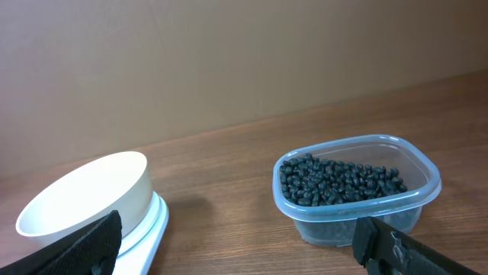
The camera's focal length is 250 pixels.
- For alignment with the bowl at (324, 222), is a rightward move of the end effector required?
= Yes.
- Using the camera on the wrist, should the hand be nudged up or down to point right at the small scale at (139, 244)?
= down
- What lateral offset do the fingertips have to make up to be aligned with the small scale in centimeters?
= 13.4 left
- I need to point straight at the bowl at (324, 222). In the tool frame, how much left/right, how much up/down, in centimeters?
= 7.9 right, then 10.3 down
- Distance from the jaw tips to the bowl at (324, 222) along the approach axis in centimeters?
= 11.1
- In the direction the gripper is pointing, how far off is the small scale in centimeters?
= 16.2
